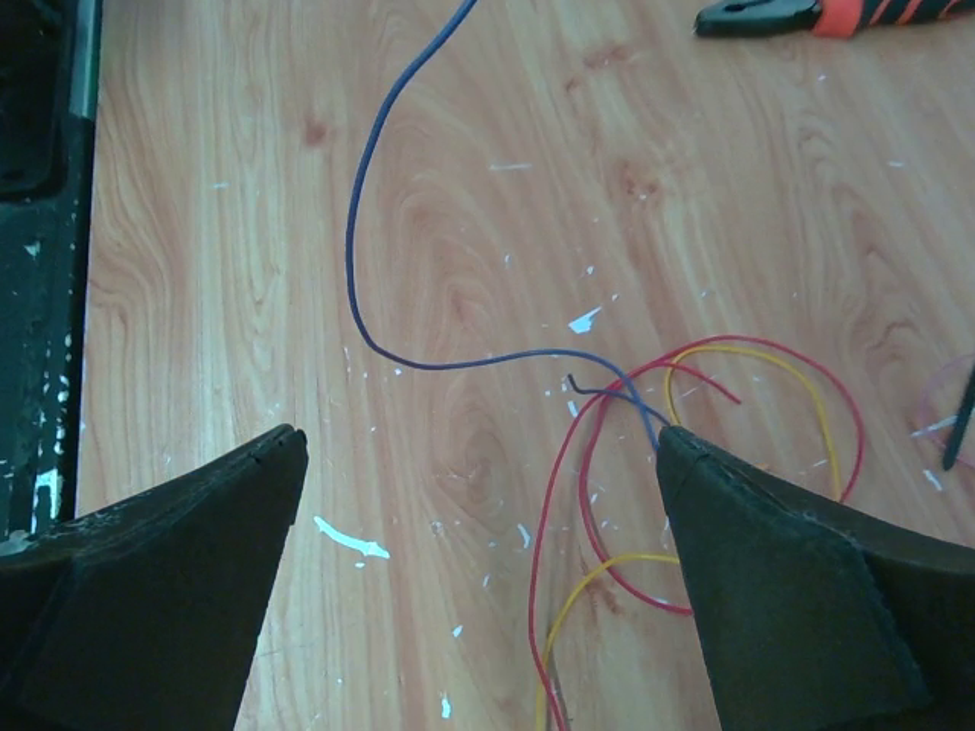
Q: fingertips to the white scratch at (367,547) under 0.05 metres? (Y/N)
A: N
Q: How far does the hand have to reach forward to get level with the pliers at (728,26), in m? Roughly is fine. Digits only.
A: 0.27
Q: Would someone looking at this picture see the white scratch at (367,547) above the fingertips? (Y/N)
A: N
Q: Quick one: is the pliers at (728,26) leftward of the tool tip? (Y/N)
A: N
